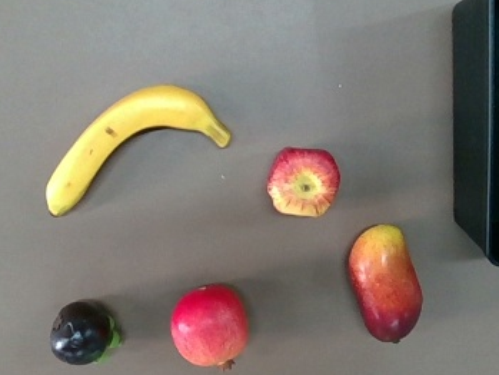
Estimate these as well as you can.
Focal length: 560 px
> Relative position in the image: is the apple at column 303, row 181 right or left of the banana?
(a) left (b) right
(b) right
> In the robot's view, is the apple narrower than 30 millimeters?
(a) Yes (b) No
(b) No
> Down or up in the picture: which way must the apple go to end up at the banana?
(a) up (b) down
(a) up
